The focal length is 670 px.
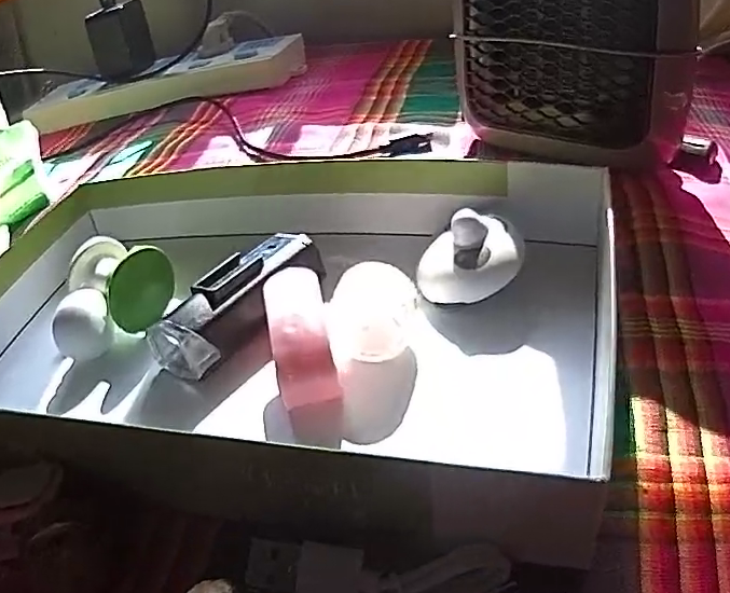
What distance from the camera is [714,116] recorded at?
0.376m

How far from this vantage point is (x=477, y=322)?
0.726ft

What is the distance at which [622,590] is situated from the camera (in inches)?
5.41

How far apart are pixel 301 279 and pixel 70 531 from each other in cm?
10.5

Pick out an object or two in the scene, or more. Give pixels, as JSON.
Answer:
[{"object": "coiled white USB cable", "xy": [388, 571]}]

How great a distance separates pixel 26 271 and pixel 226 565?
0.181 m

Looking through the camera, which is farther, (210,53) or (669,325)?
(210,53)

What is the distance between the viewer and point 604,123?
285 millimetres

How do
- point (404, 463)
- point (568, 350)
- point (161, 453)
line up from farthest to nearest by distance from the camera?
point (568, 350)
point (161, 453)
point (404, 463)

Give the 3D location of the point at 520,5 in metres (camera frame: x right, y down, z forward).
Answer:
(0.067, -0.138, 0.283)

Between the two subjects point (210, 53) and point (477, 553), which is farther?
point (210, 53)

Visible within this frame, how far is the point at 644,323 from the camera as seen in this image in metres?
0.214

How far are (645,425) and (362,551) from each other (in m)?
0.092

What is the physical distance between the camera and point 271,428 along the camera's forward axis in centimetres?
19.6

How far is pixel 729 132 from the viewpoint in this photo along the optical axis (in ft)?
1.158

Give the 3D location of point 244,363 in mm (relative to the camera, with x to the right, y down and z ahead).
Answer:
(-41, 22, 223)

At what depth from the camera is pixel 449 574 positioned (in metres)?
0.139

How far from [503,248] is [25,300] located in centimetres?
20.4
